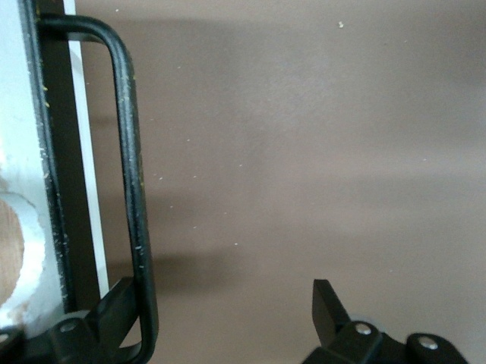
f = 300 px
Q: Give me the side offset to the handle at (63,26), measured from the fingertips. A rough figure will do.
A: Left by 67 millimetres
Q: Where does the handle at (63,26) lie vertically with respect to the gripper's line of approach, according to the wrist camera? A rough figure will do.
A: Up by 132 millimetres
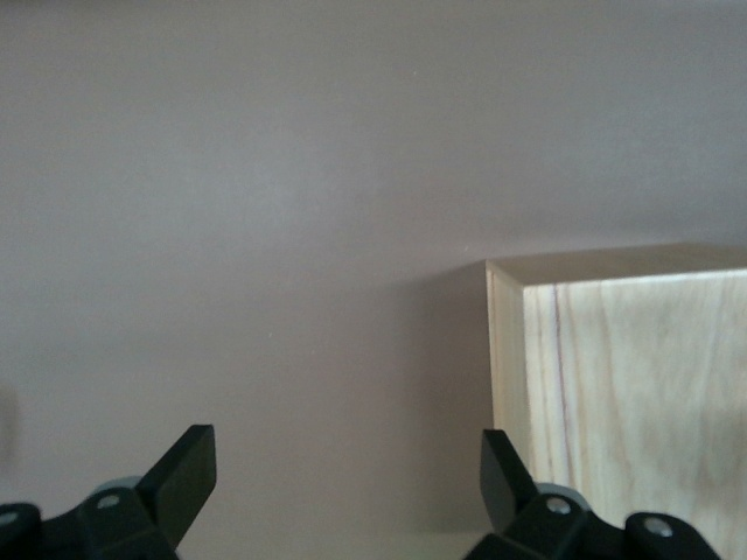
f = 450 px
Q: Give me the side offset to the block at (619,344), measured from the fingertips. A rough figure will do.
A: Right by 228 millimetres
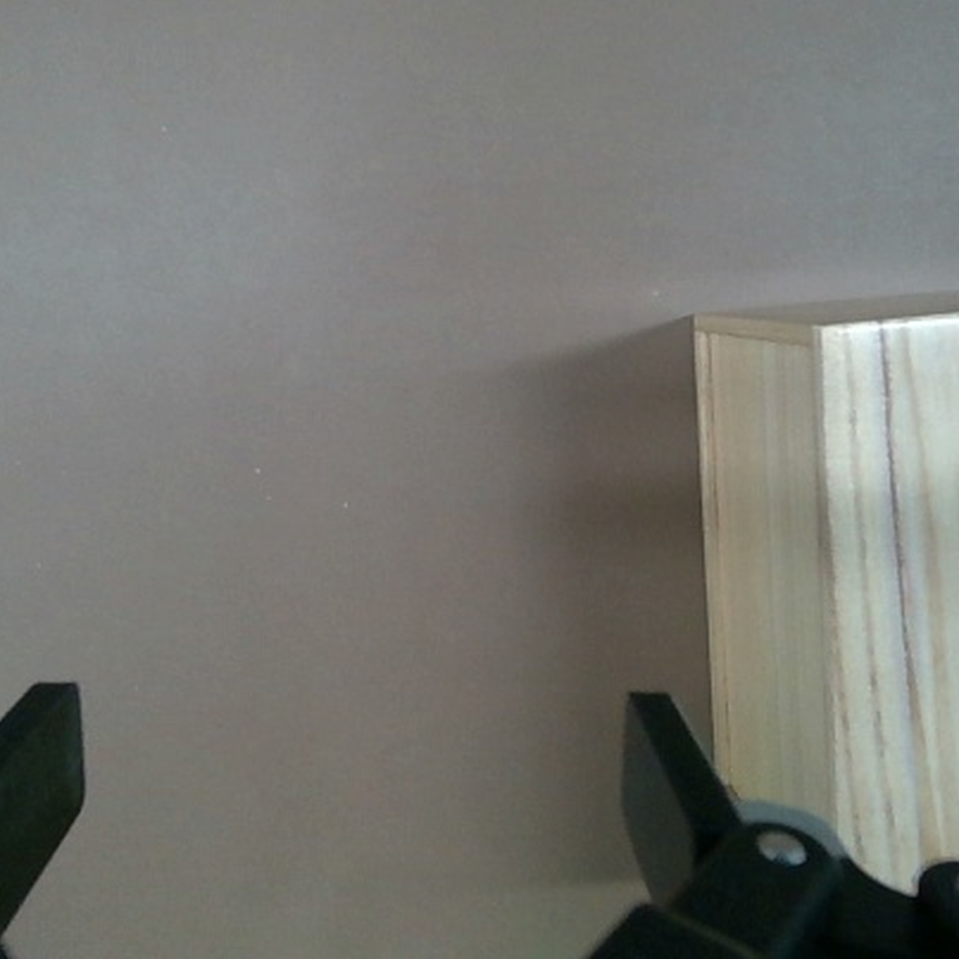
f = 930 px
Q: Give me the side offset to the block at (936,472), measured from the fingertips. A rough figure will do.
A: Right by 255 millimetres
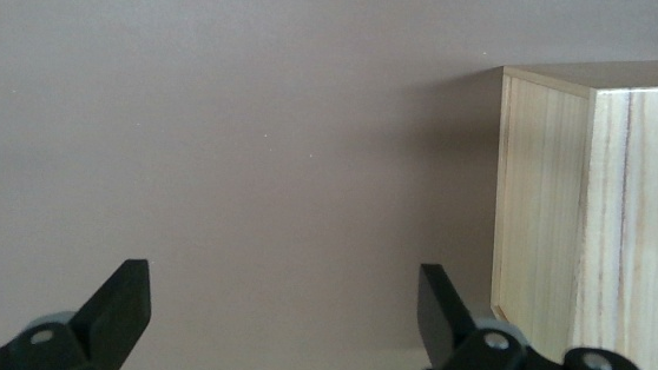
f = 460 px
Q: Give me the side offset to the block at (591,243), measured from the fingertips. A rough figure will do.
A: Right by 257 millimetres
